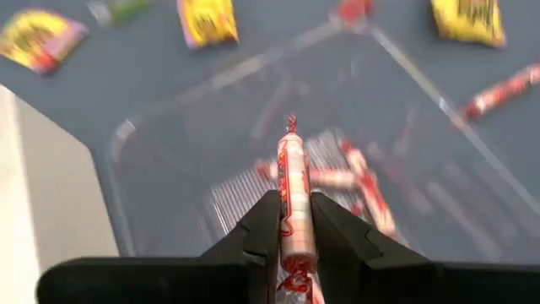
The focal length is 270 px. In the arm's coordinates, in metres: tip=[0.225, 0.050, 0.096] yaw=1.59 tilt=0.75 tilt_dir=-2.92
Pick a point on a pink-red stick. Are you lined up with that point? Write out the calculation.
Pink-red stick: pixel (290, 182)
Where the gripper would land if it went straight down: (298, 200)
Gap right in the picture ~ -0.002 m
Gap up in the picture ~ 0.006 m
Picture right, in the arm's axes = (cos(yaw), sin(yaw)) = (cos(1.59), sin(1.59)) = (-0.019, 1.000)
Picture up, in the arm's axes = (-sin(yaw), cos(yaw)) = (-1.000, -0.019)
Move = gap right * picture right + gap up * picture up = -0.002 * (-0.019, 1.000) + 0.006 * (-1.000, -0.019) = (-0.006, -0.002) m
Goal = tip + move = (0.225, 0.050) + (-0.006, -0.002) = (0.219, 0.048) m
Length of the move = sqrt((-0.006)**2 + (-0.002)**2) = 0.006 m
Lined up (within 0.02 m)? 0.006 < 0.02, so yes
